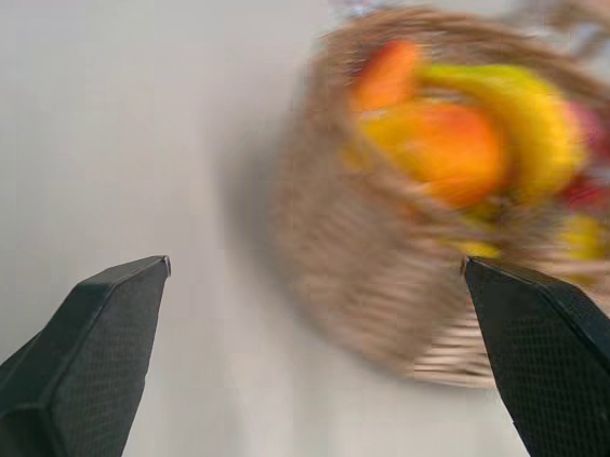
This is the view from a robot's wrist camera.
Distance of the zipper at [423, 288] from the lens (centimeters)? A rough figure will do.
No zipper visible.
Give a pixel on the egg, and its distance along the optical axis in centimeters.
No egg visible.
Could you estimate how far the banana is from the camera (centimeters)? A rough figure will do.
21
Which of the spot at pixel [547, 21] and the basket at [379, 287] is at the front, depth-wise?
basket at [379, 287]
